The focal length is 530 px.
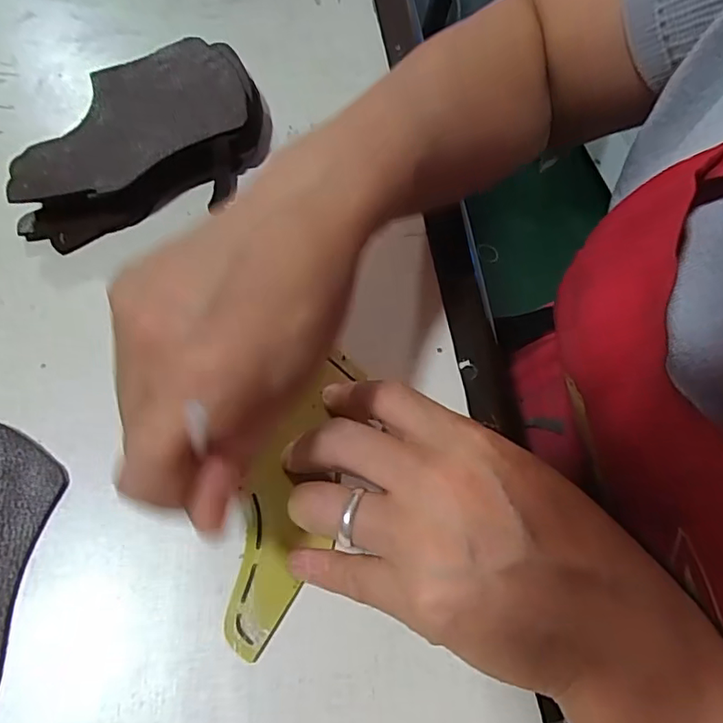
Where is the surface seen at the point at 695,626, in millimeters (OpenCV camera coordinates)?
(105, 84, 174)

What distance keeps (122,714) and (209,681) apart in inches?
1.32

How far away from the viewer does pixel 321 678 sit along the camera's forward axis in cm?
21.3

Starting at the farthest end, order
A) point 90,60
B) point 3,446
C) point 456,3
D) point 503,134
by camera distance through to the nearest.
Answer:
1. point 456,3
2. point 90,60
3. point 503,134
4. point 3,446

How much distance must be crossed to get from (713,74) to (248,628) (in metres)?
0.292

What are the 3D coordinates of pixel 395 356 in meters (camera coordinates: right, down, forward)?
(0.018, -0.003, 0.282)

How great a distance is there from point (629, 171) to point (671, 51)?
5.5cm

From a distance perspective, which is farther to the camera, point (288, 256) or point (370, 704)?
point (370, 704)

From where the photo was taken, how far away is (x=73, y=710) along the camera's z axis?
0.202m

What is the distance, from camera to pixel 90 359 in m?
0.267

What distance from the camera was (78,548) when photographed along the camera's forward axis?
0.228m

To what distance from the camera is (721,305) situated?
0.181 metres

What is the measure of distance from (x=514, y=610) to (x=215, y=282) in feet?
0.460

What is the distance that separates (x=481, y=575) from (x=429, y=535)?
2.0cm

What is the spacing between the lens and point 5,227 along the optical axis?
296 millimetres

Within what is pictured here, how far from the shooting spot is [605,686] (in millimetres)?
169

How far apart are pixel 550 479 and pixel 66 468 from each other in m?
0.209

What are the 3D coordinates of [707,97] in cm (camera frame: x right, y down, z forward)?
(14.3, -10.9, 22.2)

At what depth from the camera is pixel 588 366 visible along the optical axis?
0.689 ft

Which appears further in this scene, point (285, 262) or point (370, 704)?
point (370, 704)

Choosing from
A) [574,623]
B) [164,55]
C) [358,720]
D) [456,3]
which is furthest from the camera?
[456,3]

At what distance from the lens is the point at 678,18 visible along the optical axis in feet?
0.715

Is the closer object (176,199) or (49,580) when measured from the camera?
(49,580)
